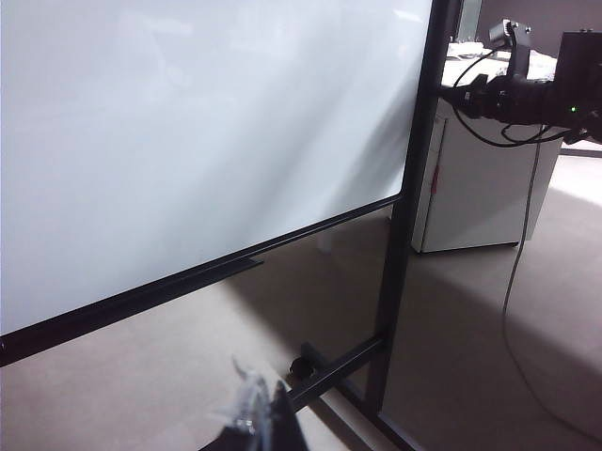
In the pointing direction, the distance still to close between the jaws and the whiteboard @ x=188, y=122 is 14.7 in.
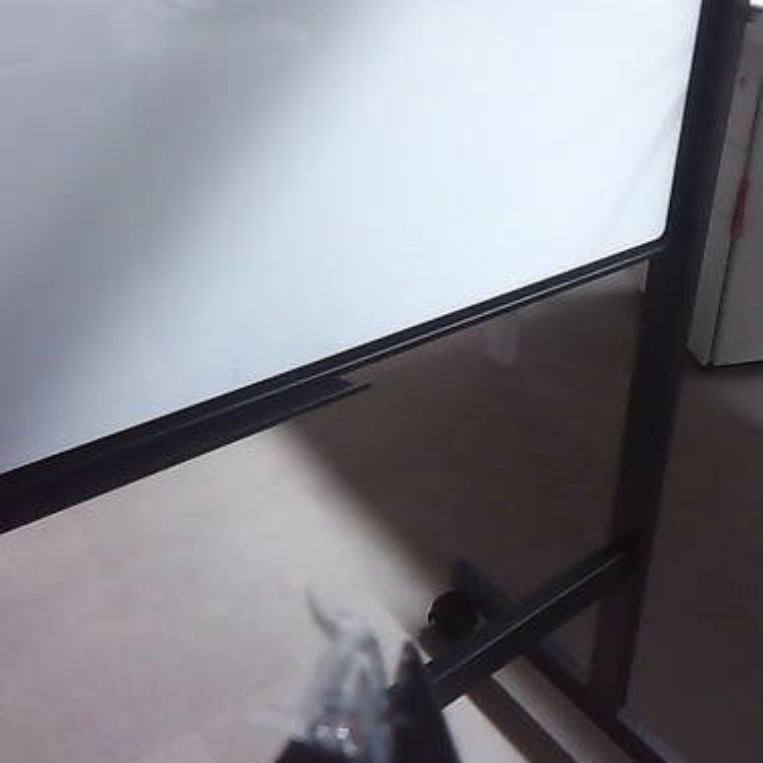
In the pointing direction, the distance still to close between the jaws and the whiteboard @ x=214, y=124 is 14.8 in.
